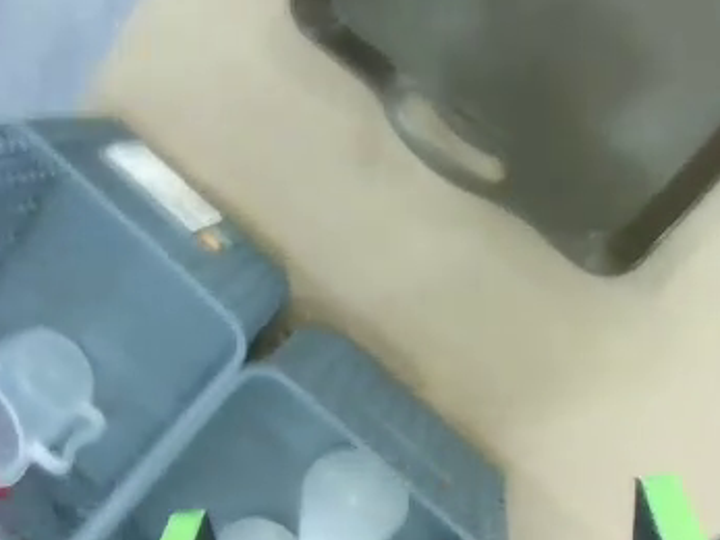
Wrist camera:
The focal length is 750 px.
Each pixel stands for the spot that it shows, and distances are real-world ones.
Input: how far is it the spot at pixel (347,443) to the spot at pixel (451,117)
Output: About 25.4 centimeters.
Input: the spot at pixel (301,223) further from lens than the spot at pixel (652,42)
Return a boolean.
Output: true
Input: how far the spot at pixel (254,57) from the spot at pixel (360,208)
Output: Close to 13.0 centimeters.
